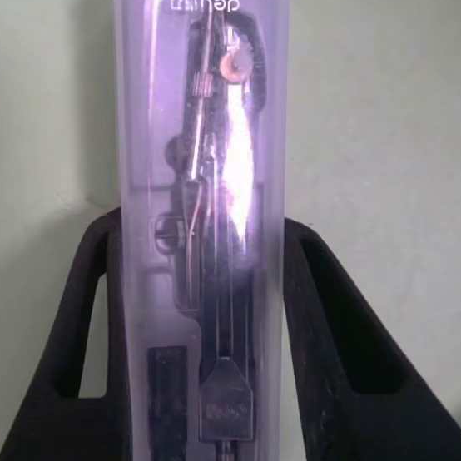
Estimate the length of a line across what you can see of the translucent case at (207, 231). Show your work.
Actual size ≈ 3.3 cm
Endpoints: (123, 231), (281, 231)
Apparent size = 281 - 123 = 158 px
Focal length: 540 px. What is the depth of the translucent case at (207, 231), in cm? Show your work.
Depth = focal length × actual size / apparent size = 540 × 3.3 / 158 = 11.3 cm
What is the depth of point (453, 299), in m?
0.135
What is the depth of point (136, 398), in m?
0.115
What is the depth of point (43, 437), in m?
0.071
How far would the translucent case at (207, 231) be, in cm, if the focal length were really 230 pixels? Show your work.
Depth = focal length × actual size / apparent size = 230 × 3.3 / 158 = 4.8 cm
